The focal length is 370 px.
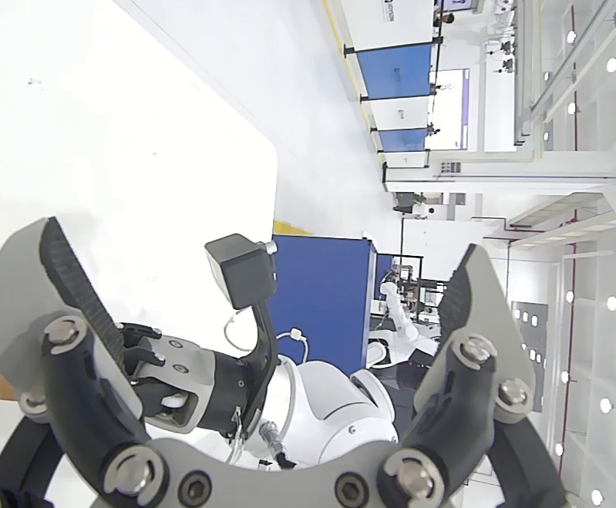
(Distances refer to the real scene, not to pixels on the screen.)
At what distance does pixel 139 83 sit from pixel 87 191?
0.160 m

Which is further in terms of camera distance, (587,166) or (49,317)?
(587,166)

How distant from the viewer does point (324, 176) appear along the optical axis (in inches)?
155.22

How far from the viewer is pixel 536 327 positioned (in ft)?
24.180

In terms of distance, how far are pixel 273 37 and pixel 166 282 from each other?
2437 millimetres

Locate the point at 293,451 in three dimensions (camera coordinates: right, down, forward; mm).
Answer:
(-11, 148, 282)

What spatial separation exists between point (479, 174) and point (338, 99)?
308.8 centimetres

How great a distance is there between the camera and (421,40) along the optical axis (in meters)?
4.084

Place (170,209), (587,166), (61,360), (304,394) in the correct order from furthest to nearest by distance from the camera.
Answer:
1. (587,166)
2. (170,209)
3. (304,394)
4. (61,360)

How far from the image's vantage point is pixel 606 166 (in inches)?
226.05

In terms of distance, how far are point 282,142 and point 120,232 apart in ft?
8.117

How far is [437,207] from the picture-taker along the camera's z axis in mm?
7016

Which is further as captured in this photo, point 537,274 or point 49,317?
point 537,274

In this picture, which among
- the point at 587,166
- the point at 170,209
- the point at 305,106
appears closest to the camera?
the point at 170,209

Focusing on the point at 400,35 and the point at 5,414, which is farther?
the point at 400,35

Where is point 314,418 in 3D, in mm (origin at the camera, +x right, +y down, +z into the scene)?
(4, 125, 289)

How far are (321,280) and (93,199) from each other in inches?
53.27

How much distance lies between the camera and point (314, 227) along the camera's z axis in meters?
3.779

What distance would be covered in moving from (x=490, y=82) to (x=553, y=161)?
5.377 feet

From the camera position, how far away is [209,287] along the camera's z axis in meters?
0.633

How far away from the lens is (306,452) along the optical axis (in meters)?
0.285

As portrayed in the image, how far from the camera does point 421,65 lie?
15.015 ft

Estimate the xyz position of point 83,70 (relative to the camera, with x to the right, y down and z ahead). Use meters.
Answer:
(-0.237, -0.194, 0.354)
